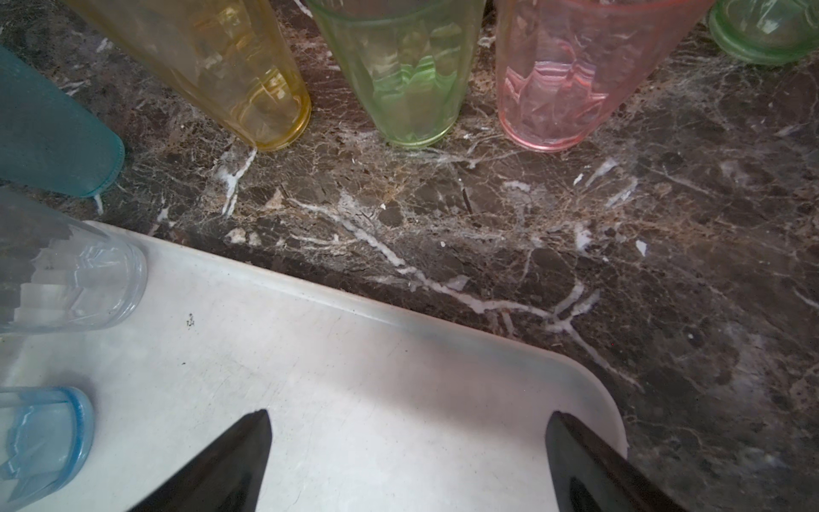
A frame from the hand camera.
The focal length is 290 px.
Query: Can you tell how far the tall green tumbler seen at (402, 45) is from the camera?
A. 4.6 inches
B. 2.5 inches
Result: A
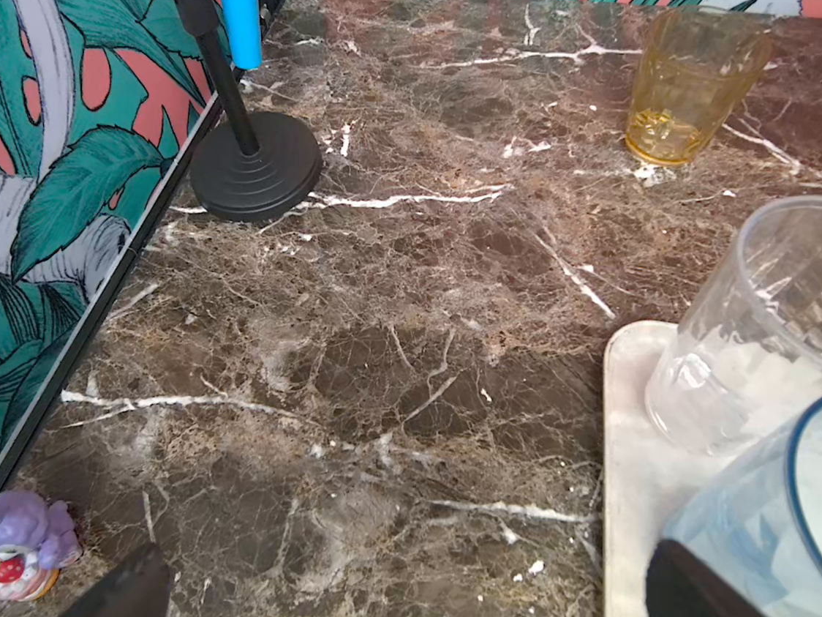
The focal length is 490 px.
Query: Can you tell how far the purple toy is from the camera?
A. 4.9 inches
B. 10.0 inches
C. 20.1 inches
D. 40.6 inches
Result: B
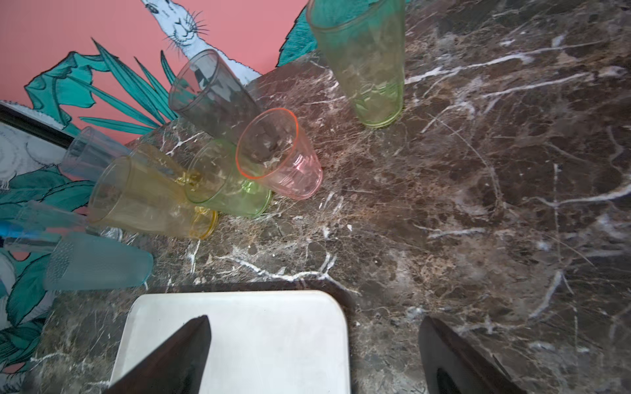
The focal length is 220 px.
Query: Can you tell how far the tall green tumbler is from the camera?
A. 7.0 inches
B. 3.4 inches
C. 14.3 inches
D. 1.7 inches
Result: A
